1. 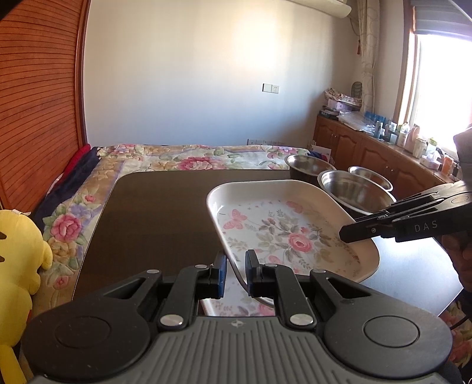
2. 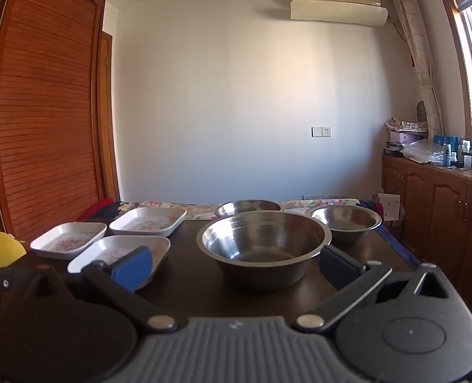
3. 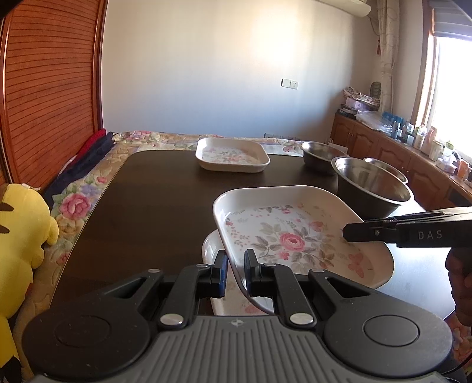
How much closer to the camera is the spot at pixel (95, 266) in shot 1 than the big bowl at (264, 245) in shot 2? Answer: 0.16m.
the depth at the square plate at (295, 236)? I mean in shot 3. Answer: About 0.19m.
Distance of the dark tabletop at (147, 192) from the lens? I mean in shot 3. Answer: About 0.32m.
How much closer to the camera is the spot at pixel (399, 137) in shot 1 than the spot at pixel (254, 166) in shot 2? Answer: 0.76m.
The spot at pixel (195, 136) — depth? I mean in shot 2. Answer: About 2.14m.
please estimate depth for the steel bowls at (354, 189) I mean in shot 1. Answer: About 0.41m.
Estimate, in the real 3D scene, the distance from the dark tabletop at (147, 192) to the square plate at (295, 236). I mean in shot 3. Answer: About 0.24m.
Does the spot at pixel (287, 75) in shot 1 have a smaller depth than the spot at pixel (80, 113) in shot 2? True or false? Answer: False.
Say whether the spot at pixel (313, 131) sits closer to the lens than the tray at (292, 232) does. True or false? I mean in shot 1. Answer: False.
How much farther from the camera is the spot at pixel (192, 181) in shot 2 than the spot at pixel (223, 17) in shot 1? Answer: 0.80m.
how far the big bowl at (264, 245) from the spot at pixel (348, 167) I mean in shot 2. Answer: About 1.91m.
